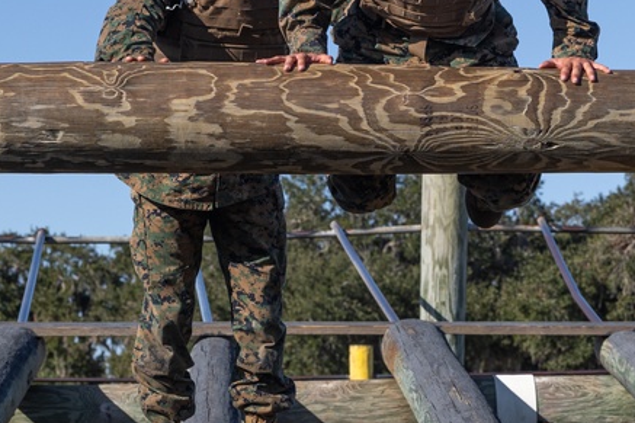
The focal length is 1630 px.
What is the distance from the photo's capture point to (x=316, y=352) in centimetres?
3093

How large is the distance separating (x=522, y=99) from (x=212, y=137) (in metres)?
0.69

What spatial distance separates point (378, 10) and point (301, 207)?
30136mm

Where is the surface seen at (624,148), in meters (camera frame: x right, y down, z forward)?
(0.68, -0.14, 3.63)

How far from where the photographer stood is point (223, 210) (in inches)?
184

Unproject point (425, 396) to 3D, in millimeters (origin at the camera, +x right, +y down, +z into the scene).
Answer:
(429, 735, 6509)

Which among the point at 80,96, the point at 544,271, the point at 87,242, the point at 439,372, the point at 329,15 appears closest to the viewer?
the point at 80,96

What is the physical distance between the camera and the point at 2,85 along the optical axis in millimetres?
3600

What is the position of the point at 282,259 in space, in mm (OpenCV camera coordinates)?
(-102, 140, 4780)

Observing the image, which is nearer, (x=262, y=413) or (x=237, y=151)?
(x=237, y=151)

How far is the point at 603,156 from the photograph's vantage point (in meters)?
3.64

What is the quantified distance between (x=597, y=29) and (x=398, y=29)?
65cm

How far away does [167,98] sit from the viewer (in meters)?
3.59

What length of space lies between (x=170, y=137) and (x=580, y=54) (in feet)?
4.36

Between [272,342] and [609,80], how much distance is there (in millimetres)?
1494

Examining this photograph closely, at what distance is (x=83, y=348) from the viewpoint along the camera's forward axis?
3022 centimetres

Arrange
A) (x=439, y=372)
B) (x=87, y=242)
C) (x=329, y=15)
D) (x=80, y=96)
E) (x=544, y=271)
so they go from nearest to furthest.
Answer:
(x=80, y=96) → (x=329, y=15) → (x=439, y=372) → (x=87, y=242) → (x=544, y=271)

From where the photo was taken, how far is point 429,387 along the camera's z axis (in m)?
6.57

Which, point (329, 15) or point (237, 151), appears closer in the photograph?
point (237, 151)

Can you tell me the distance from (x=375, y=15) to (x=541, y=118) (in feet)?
4.24

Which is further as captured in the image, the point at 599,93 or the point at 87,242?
the point at 87,242

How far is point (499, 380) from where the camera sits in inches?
299

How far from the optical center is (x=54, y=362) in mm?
30439
